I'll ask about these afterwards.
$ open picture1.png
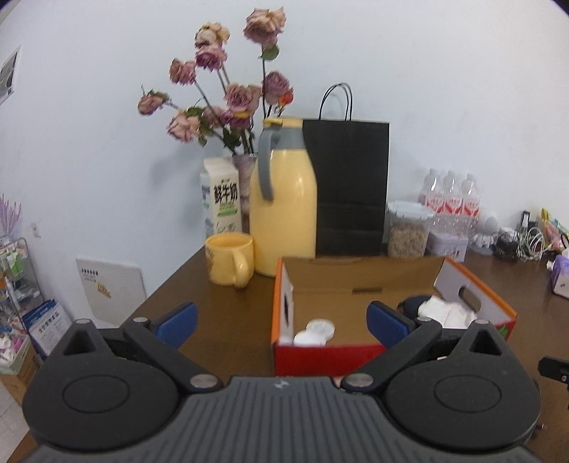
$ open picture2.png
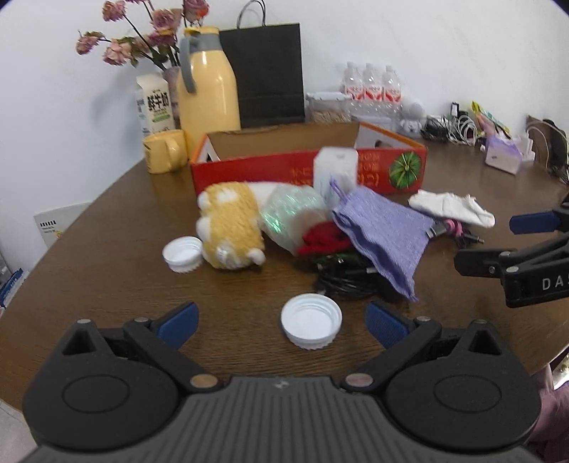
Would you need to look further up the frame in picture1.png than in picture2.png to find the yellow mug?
No.
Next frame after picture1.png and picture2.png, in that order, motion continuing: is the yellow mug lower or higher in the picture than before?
Higher.
